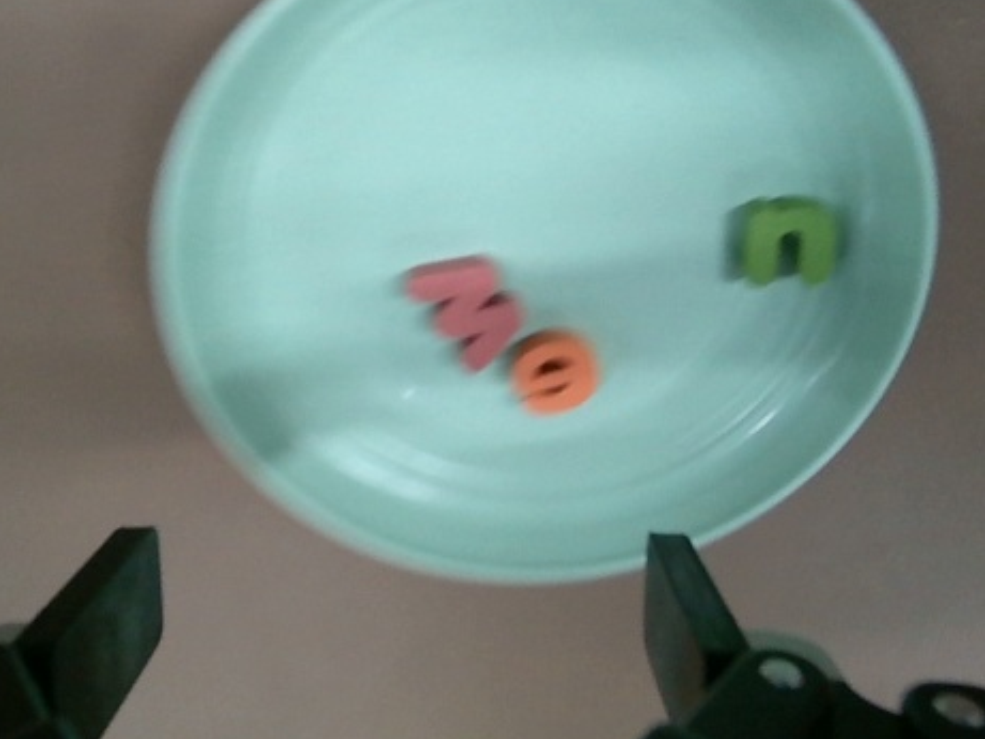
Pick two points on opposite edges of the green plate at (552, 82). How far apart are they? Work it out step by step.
Actual span: about 19.5 cm
Opposite edges: (152, 234), (934, 234)
Apparent span = 934 - 152 = 782 px
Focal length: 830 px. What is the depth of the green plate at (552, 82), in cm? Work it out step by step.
Depth = focal length * actual span / apparent span = 830 * 19.5 / 782 = 20.7 cm
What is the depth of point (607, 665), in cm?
31.1
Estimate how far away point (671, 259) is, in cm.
23.4
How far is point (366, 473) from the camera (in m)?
0.254
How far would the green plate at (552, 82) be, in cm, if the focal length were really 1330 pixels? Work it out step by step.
Depth = focal length * actual span / apparent span = 1330 * 19.5 / 782 = 33.2 cm
